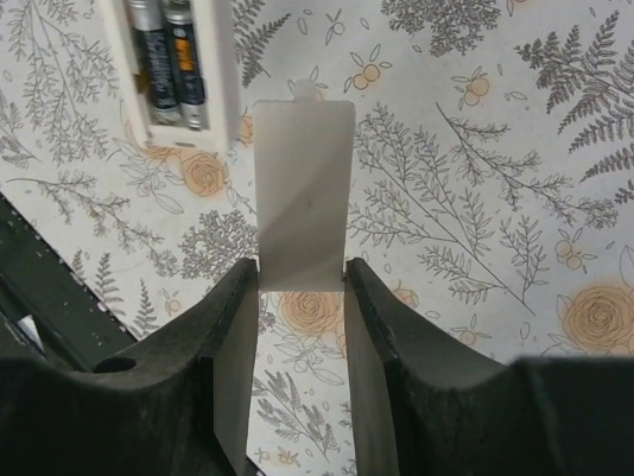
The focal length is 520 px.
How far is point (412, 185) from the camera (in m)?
0.30
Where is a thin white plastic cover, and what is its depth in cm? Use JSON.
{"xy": [304, 127], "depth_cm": 12.1}
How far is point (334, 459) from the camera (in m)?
0.34
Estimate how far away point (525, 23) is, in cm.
27.8
